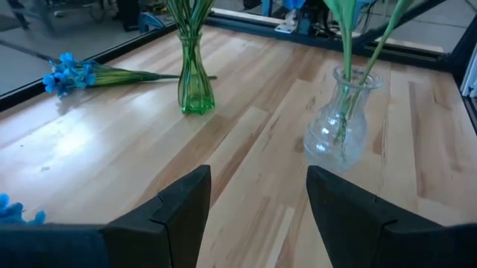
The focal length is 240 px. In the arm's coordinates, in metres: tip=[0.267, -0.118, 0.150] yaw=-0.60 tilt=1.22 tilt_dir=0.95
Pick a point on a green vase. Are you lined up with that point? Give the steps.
Green vase: pixel (195, 94)
Going straight down, the gripper lands: below the image
Offset right in the image: about -0.079 m
Offset up in the image: about 0.288 m
Image right, in the arm's axes = (cos(yaw), sin(yaw)) = (cos(-0.60), sin(-0.60)) = (0.825, -0.565)
Image up, in the arm's axes = (-sin(yaw), cos(yaw)) = (0.565, 0.825)
Move = offset right * image right + offset up * image up = -0.079 * (0.825, -0.565) + 0.288 * (0.565, 0.825) = (0.098, 0.282) m
Goal = tip + move = (0.267, -0.118) + (0.098, 0.282) = (0.365, 0.164) m
Distance to move = sqrt(0.098^2 + 0.282^2) = 0.299 m
Lined up (within 0.02 m)? 0.299 >= 0.02, so no
